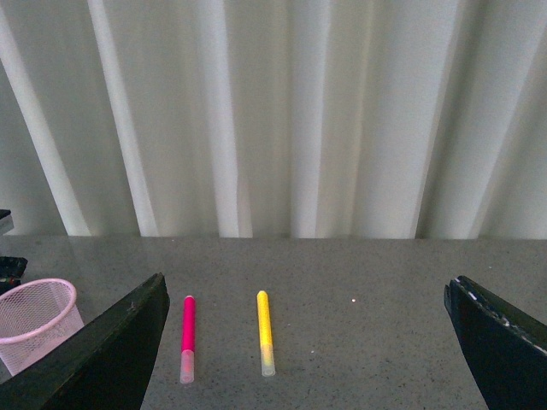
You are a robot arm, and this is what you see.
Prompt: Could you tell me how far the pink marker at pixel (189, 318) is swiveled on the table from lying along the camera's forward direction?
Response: approximately 9 degrees

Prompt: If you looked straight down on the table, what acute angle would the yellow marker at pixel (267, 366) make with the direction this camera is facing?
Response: approximately 5 degrees

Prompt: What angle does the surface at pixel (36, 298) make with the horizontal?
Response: approximately 75 degrees

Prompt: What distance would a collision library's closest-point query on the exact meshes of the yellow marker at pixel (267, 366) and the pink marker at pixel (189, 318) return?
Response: approximately 7.8 cm

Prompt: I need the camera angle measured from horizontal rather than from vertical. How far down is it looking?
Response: approximately 28 degrees

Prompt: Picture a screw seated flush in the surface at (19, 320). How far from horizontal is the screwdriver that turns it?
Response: approximately 22 degrees

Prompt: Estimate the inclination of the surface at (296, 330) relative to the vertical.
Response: approximately 90 degrees

